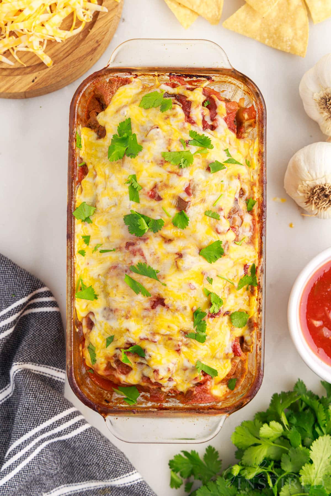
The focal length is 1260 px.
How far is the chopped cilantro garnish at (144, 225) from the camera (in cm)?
79.3
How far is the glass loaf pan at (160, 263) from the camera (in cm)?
82.6
